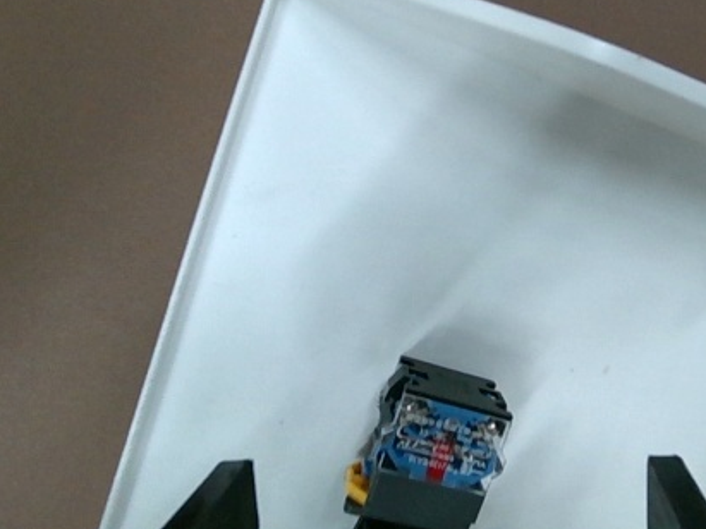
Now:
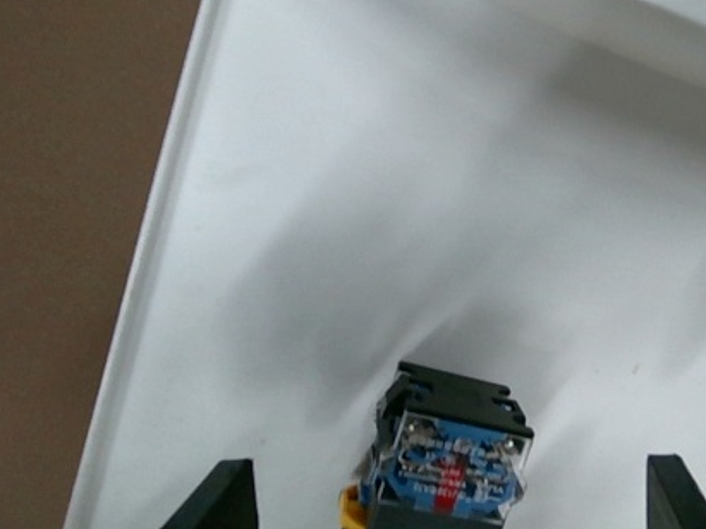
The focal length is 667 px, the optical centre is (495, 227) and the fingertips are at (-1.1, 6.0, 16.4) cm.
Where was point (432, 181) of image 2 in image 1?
[436, 203]
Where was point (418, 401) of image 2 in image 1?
[414, 385]
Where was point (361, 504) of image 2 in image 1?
[364, 475]
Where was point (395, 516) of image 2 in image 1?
[393, 483]
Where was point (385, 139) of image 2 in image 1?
[398, 168]
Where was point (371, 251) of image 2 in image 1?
[382, 261]
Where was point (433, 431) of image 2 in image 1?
[427, 411]
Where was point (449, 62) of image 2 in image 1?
[453, 104]
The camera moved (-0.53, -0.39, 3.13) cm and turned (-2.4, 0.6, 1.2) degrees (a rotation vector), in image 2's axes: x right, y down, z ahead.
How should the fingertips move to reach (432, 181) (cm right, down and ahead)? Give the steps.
In image 1: (436, 203)
Lens distortion: small
Without the rotation = (436, 203) rotated by (2.4, -0.6, -1.2) degrees = (428, 176)
Shift in y = 176 - 181 = -5 px, too small to triangulate
Estimated depth ≈ 16.7 cm
Right of the camera = (x - centre x) · depth / focal length = (432 - 495) · 16.7 / 667 = -1.6 cm
Down from the camera = (y - centre y) · depth / focal length = (181 - 227) · 16.7 / 667 = -1.2 cm
From the fingertips = (right, down, depth) - fingertips = (-1.6, -1.2, 16.7) - (-1.1, 6.0, 16.4) = (-0.5, -7.2, 0.3) cm
Between the fingers? no
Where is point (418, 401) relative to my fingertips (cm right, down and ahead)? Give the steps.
In image 1: (414, 385)
Lens distortion: small
Without the rotation = (414, 385) rotated by (2.4, -0.6, -1.2) degrees = (411, 358)
Shift in y = 358 - 401 = -43 px
Pixels from centre = 358 - 227 = 131 px
Depth = (focal length · move down - pixels from centre · move ahead) / shift = (667 · (-0.39) - 131 · 3.13) / (-43) = (-260.13 - 410.03) / (-43) = -670.16 / (-43) = 15.6 cm
Right of the camera = (x - centre x) · depth / focal length = (418 - 495) · 15.6 / 667 = -1.8 cm
Down from the camera = (y - centre y) · depth / focal length = (401 - 227) · 15.6 / 667 = 4.1 cm
From the fingertips = (right, down, depth) - fingertips = (-1.8, 4.1, 15.6) - (-1.1, 6.0, 16.4) = (-0.7, -1.9, -0.8) cm
Between the fingers? no
